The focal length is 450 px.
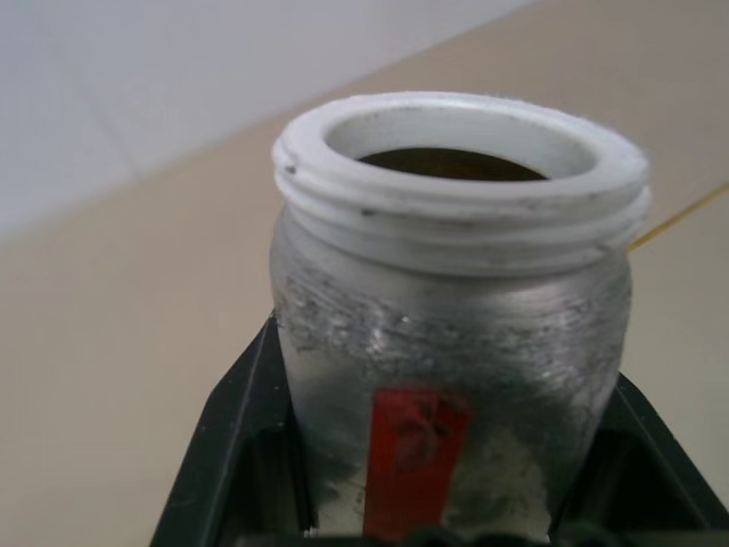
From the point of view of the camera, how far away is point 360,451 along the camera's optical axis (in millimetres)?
58

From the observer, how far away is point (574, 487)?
6.5 centimetres

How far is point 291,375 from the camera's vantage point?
6.2cm

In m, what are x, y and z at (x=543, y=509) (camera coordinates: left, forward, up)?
(-0.025, 0.063, -0.033)

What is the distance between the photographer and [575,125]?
0.197 ft

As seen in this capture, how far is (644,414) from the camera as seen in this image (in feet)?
0.21

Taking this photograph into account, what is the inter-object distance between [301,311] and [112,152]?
1.680ft

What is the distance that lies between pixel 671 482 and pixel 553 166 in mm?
44

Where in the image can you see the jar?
(456, 342)

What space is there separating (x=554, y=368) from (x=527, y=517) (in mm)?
24

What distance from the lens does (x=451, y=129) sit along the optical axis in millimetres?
64

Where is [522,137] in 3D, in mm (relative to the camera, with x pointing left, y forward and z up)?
(-22, 62, 19)

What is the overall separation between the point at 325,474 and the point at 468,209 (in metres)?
0.04

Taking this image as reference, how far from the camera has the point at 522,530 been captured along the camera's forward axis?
0.206 ft

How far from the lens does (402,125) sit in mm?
64
